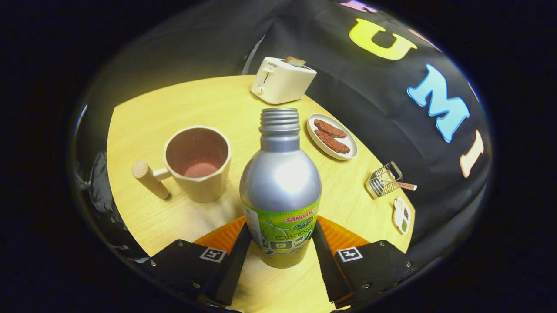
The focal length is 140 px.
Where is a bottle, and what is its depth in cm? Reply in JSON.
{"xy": [281, 187], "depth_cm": 8.2}
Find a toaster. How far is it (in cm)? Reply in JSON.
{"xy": [282, 79], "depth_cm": 33.7}
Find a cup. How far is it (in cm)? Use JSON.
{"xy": [198, 163], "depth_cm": 19.5}
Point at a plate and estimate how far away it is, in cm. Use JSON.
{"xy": [331, 137], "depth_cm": 40.0}
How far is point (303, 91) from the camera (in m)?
0.47
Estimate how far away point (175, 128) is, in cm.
26.0
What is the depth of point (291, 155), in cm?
9.0
